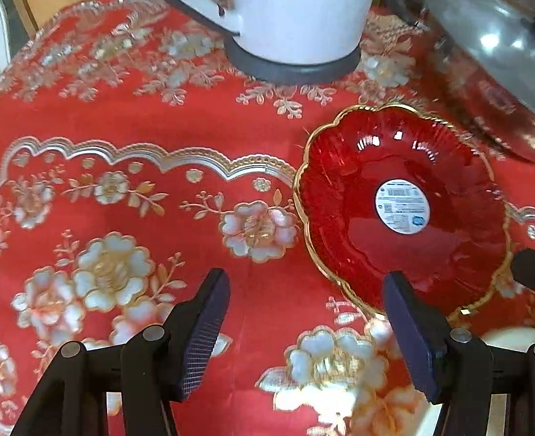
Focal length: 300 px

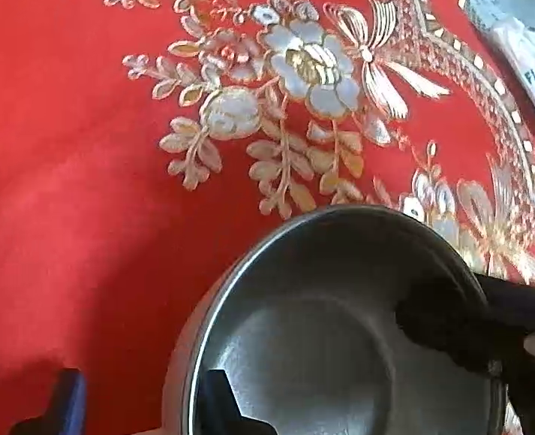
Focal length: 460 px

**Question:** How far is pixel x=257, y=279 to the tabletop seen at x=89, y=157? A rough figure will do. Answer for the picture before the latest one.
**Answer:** ~171 millimeters

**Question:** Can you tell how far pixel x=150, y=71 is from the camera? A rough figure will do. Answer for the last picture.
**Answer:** ~165 millimeters

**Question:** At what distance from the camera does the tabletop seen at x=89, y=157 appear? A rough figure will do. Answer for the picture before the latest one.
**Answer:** ~218 millimeters

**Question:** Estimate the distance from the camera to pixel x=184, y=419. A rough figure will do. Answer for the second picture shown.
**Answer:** ~86 millimeters

